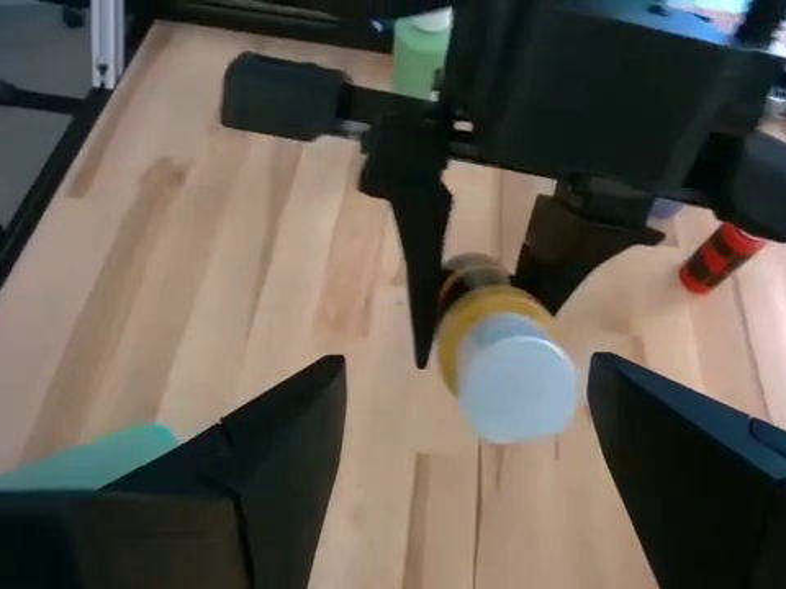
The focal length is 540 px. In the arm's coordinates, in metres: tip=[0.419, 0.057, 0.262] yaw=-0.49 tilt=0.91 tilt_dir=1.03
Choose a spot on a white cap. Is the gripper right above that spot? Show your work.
White cap: pixel (514, 385)
Where the gripper would land: (474, 398)
Offset right in the picture ≈ 0.009 m
Offset up in the picture ≈ 0.002 m
Picture right, in the arm's axes = (cos(yaw), sin(yaw)) = (cos(-0.49), sin(-0.49)) = (0.882, -0.471)
Picture up, in the arm's axes = (-sin(yaw), cos(yaw)) = (0.471, 0.882)
Move = offset right * picture right + offset up * picture up = 0.009 * (0.882, -0.471) + 0.002 * (0.471, 0.882) = (0.009, -0.002) m
Target = tip + move = (0.419, 0.057) + (0.009, -0.002) = (0.428, 0.055) m
Distance to move = sqrt(0.009^2 + (-0.002)^2) = 0.009 m
Lined up (within 0.02 m)? 0.009 < 0.02, so yes
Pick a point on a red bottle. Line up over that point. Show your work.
Red bottle: pixel (721, 259)
Where the gripper would land: (474, 398)
Offset right in the picture ≈ 0.233 m
Offset up in the picture ≈ 0.198 m
Picture right, in the arm's axes = (cos(yaw), sin(yaw)) = (cos(-0.49), sin(-0.49)) = (0.882, -0.471)
Picture up, in the arm's axes = (-sin(yaw), cos(yaw)) = (0.471, 0.882)
Move = offset right * picture right + offset up * picture up = 0.233 * (0.882, -0.471) + 0.198 * (0.471, 0.882) = (0.299, 0.065) m
Target = tip + move = (0.419, 0.057) + (0.299, 0.065) = (0.718, 0.122) m
Distance to move = sqrt(0.299^2 + 0.065^2) = 0.306 m
Already lined up (within 0.02 m)? 0.306 >= 0.02, so no
